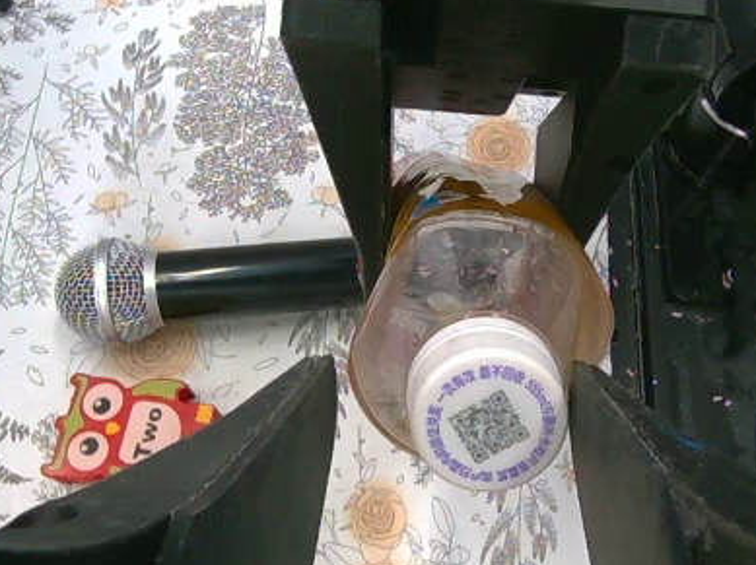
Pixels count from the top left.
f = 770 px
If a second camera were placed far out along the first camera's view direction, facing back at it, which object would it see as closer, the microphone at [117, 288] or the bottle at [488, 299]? The microphone.
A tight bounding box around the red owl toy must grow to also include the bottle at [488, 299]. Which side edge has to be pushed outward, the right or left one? Right.
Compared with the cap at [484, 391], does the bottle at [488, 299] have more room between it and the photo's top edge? No.
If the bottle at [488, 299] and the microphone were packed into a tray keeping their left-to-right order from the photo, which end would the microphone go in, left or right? Left.
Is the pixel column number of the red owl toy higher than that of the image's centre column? No.
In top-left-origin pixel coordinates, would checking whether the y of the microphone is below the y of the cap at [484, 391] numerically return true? Yes.
